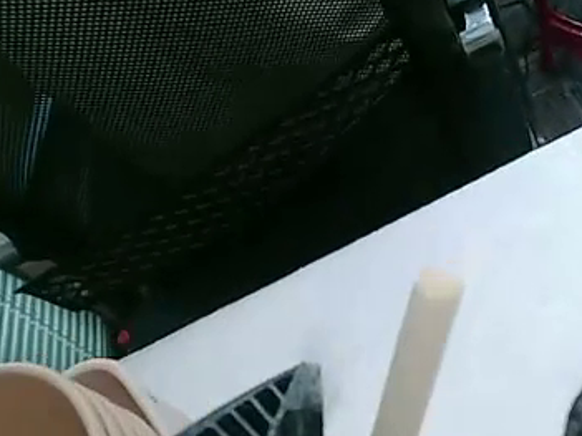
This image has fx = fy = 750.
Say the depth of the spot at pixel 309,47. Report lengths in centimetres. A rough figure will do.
49
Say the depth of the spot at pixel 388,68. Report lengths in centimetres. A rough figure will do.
52
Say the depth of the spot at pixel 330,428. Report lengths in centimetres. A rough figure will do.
33
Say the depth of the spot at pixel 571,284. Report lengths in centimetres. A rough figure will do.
30
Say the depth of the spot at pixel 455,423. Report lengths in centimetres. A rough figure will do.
30
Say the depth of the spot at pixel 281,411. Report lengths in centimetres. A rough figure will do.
12
